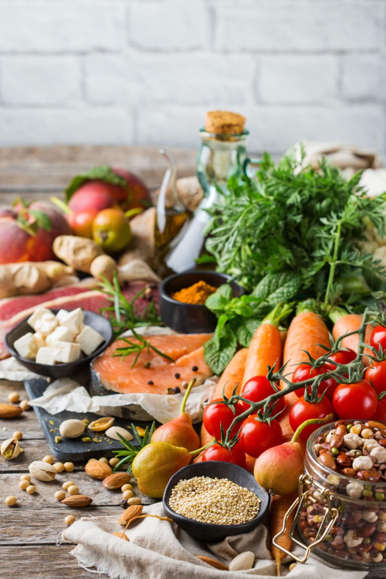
> Is the salmon steak near 154,365 at less than 2000 millimetres from the camera?
Yes
> Is the metal clasp on jar near 299,504 at less than 1000 millimetres from the camera?
Yes
> Is the bowl of feta cheese near 58,341 at less than 1900 millimetres from the camera?
Yes
> Is the spot at pixel 49,278 at less than 2000 millimetres from the camera?
Yes
> Is the black ceramic bowl near 61,367 at less than 2000 millimetres from the camera?
Yes
